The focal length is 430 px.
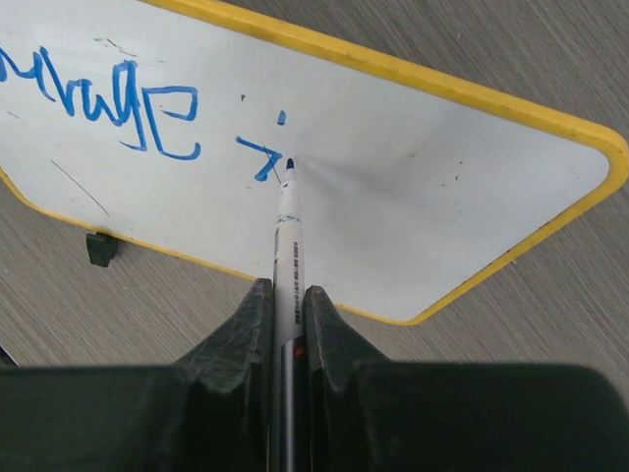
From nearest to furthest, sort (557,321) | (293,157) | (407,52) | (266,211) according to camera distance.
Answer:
1. (293,157)
2. (266,211)
3. (407,52)
4. (557,321)

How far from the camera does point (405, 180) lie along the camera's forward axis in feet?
0.595

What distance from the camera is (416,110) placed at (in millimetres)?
147

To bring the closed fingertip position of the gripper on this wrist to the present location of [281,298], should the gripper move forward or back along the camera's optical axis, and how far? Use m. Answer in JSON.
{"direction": "back", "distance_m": 0.023}

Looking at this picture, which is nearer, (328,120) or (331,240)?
(328,120)

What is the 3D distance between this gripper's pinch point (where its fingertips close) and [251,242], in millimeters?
119

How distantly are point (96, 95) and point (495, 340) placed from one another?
0.322m

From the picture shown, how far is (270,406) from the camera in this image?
10.1 centimetres

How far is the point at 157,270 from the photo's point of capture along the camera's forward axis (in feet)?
1.096

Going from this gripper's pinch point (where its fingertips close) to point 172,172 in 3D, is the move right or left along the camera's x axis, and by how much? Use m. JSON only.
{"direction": "left", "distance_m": 0.067}

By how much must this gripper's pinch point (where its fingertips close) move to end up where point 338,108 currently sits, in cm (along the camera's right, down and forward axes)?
(1.7, -6.7, 0.8)

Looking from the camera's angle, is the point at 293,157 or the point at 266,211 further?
the point at 266,211

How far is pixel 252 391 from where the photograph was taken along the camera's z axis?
0.070 meters

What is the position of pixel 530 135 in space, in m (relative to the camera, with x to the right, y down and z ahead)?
(0.071, -0.033, 0.142)

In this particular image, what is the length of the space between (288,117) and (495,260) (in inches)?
4.89

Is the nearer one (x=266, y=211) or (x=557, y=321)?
(x=266, y=211)

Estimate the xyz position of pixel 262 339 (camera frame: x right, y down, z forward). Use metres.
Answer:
(-0.012, 0.023, 0.095)

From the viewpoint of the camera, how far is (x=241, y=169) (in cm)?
20.6

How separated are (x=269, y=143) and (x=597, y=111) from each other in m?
0.271

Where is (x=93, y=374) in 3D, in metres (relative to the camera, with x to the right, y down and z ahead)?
(-0.018, 0.011, 0.034)

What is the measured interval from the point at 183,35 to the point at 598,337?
36.6cm

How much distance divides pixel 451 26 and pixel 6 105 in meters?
0.290

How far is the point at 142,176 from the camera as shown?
233 mm

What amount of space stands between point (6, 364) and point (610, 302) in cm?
49.5

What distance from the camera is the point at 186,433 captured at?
4.2cm

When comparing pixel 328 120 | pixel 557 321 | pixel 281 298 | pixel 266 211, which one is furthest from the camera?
pixel 557 321

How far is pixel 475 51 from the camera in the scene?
12.43 inches
